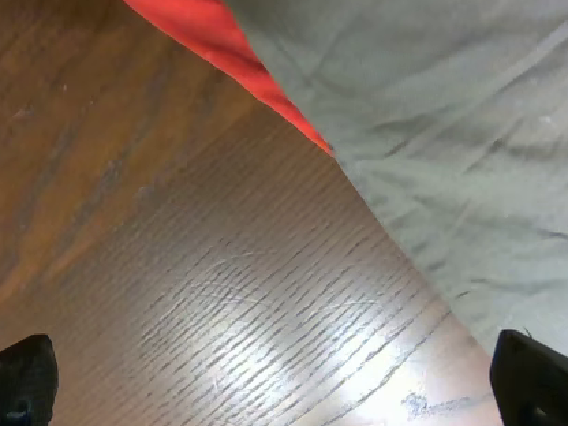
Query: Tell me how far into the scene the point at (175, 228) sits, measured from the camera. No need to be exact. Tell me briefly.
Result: 21 cm or so.
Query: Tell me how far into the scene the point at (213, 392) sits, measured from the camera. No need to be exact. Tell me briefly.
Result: 24 cm or so.
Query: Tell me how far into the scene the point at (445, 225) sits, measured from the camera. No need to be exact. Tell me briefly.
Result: 22 cm or so.
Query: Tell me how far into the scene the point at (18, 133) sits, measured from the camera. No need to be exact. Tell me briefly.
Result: 20 cm or so.
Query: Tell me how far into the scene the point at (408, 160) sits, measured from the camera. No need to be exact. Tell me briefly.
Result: 21 cm or so.
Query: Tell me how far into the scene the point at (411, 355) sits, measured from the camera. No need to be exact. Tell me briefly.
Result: 25 cm or so.
